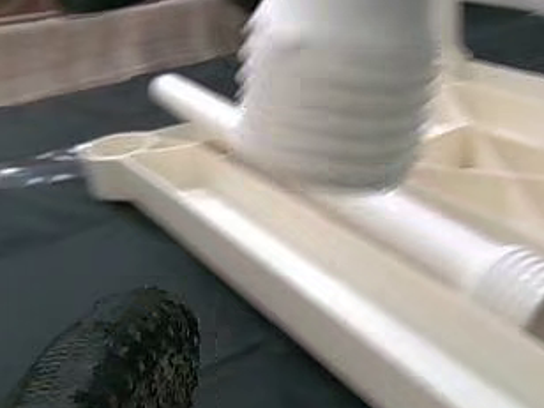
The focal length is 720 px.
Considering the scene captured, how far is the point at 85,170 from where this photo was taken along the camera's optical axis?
621 millimetres

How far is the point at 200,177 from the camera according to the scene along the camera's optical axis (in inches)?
21.74

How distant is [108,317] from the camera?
0.086 metres

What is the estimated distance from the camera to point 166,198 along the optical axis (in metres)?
0.498

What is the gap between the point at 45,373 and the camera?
7.3cm

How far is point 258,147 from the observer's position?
0.199 m

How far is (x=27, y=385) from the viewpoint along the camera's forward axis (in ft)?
0.236

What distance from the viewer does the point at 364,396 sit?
318 mm

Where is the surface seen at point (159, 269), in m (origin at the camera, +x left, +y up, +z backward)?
(0.070, -0.042, -0.462)

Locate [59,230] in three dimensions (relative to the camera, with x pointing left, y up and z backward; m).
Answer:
(0.152, -0.020, -0.532)

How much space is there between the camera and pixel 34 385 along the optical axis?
2.80 inches
